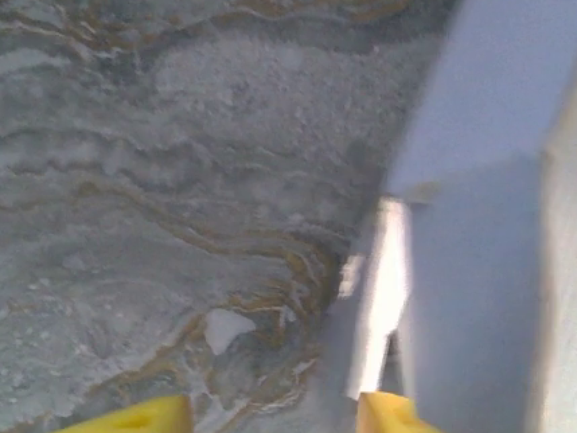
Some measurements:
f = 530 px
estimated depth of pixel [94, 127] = 247 millimeters
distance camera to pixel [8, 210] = 242 millimeters
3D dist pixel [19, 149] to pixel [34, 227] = 39 millimeters
